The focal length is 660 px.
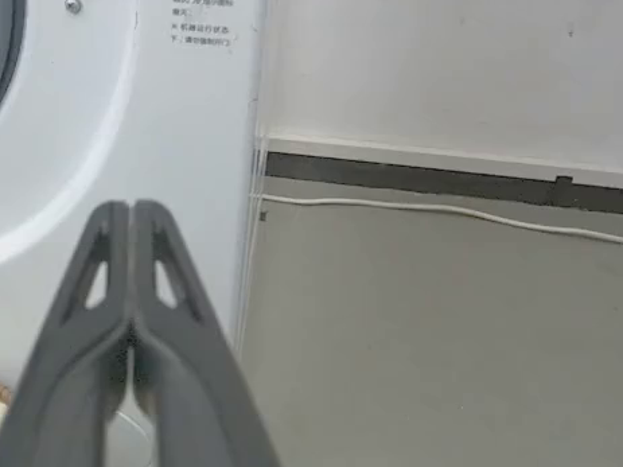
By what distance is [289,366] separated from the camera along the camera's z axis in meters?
0.752

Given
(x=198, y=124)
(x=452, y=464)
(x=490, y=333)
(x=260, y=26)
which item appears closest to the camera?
(x=260, y=26)

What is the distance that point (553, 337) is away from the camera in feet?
2.758

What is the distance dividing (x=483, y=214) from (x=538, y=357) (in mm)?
232

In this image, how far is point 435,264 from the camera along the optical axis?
2.975 feet

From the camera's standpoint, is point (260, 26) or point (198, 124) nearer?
point (260, 26)

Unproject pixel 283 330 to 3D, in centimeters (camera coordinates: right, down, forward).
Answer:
(-3.5, 11.0, 79.0)

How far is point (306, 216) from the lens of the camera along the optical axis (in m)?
0.952

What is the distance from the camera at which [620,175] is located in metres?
0.981

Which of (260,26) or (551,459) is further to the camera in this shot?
(551,459)

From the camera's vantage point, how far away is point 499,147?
0.970 meters

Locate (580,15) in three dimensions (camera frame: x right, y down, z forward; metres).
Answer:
(0.303, -0.257, 0.859)

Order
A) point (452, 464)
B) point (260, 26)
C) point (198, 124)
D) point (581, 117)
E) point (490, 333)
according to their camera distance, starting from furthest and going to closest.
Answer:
point (581, 117)
point (490, 333)
point (452, 464)
point (198, 124)
point (260, 26)

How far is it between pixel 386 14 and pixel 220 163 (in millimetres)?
566

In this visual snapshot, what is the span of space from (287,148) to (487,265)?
297 mm

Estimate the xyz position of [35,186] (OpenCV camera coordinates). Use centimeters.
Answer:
(-17.4, -2.9, 39.4)

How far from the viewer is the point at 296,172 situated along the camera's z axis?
39.32 inches

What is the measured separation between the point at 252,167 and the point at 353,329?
0.467 m

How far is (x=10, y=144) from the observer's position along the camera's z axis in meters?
0.379

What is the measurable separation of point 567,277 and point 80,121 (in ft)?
2.337

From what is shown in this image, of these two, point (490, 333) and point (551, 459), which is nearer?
point (551, 459)

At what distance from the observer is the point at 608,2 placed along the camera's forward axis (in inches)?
33.42

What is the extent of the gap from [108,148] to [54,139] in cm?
4.5
